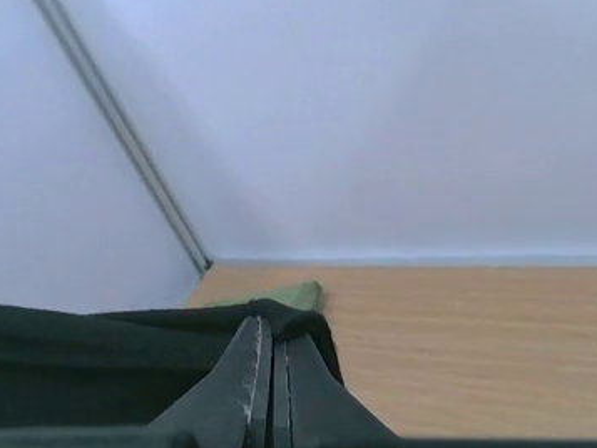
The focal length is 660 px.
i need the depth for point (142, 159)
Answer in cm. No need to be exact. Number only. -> 113
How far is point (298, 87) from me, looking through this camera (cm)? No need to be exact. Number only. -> 90
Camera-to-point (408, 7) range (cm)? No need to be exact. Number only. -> 76
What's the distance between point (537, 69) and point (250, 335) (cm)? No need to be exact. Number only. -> 70
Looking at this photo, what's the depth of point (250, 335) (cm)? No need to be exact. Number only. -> 12
